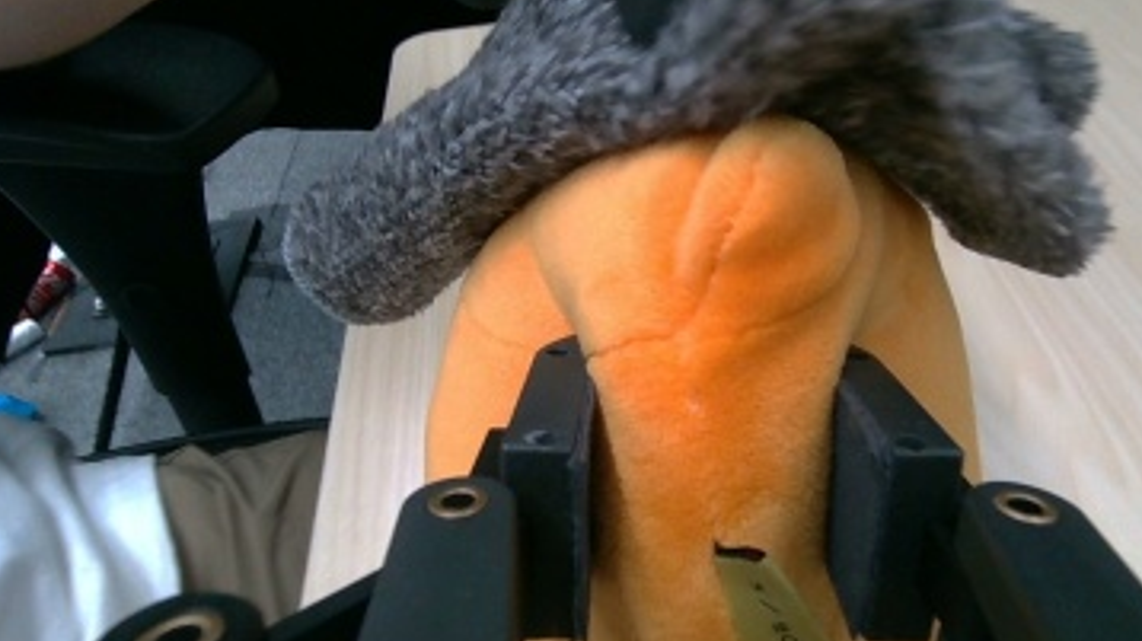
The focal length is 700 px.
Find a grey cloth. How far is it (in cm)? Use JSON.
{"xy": [882, 46], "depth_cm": 8.3}
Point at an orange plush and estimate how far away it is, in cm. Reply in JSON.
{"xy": [751, 266], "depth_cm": 7.8}
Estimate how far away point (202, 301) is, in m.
0.43
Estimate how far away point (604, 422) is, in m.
0.08
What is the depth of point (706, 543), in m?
0.08
